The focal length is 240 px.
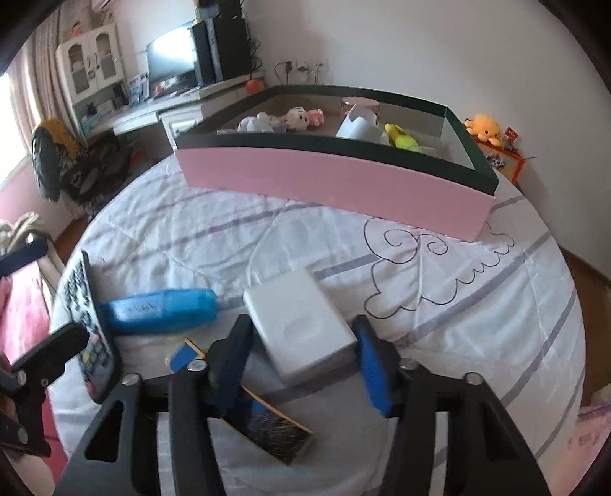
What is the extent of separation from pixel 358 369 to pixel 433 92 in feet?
4.14

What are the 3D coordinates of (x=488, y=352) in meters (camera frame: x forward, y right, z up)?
(0.095, 0.106, -0.058)

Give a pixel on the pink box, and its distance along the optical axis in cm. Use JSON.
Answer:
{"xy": [336, 179], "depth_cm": 16.5}

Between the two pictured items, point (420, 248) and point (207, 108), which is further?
point (207, 108)

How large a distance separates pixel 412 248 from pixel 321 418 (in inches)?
4.75

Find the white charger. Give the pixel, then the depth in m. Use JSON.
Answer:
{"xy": [302, 324], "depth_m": 0.101}

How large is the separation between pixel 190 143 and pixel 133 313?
0.15 metres

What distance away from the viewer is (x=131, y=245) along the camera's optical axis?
16.7 centimetres

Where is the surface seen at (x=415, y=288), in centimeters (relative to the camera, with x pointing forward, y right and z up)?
(13.0, 6.6, -2.4)

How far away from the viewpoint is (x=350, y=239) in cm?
16.0

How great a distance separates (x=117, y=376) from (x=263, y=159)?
182 mm

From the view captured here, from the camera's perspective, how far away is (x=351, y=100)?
23.0cm

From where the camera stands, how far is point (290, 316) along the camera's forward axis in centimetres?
10.4

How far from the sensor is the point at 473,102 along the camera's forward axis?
77.5 centimetres

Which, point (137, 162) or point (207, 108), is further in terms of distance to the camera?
point (137, 162)

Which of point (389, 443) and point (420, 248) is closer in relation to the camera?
point (389, 443)

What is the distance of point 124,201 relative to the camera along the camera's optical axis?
21.6cm

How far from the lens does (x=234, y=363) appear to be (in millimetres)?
81

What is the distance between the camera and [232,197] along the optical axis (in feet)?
0.65

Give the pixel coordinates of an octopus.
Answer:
(485,128)
